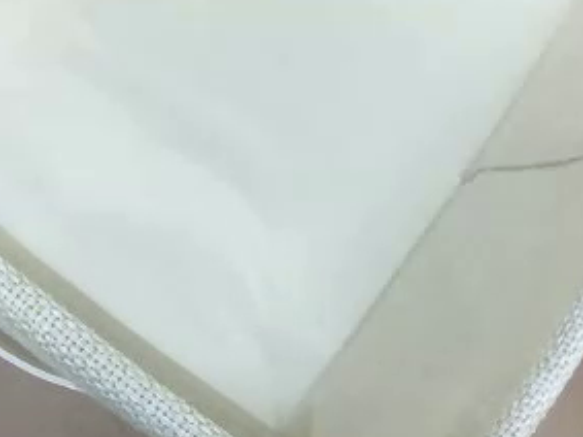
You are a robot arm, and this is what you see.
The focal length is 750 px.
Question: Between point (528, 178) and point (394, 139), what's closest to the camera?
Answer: It looks like point (528, 178) is nearer.

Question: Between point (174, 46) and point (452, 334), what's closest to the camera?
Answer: It looks like point (452, 334) is nearer.

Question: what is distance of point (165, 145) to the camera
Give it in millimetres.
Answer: Maybe 259 mm.

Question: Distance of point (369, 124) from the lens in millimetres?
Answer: I'd estimate 274 mm.

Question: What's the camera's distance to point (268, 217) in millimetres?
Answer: Its depth is about 259 mm.

